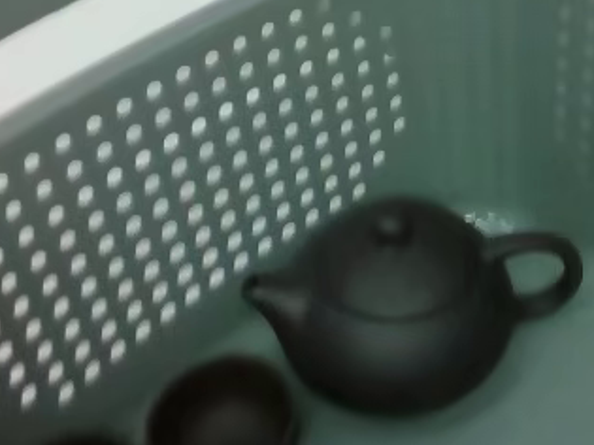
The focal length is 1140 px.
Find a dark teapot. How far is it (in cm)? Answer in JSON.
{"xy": [396, 308], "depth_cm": 39.1}
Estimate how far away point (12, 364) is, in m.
0.362
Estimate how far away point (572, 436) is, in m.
0.398
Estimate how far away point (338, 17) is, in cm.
37.7
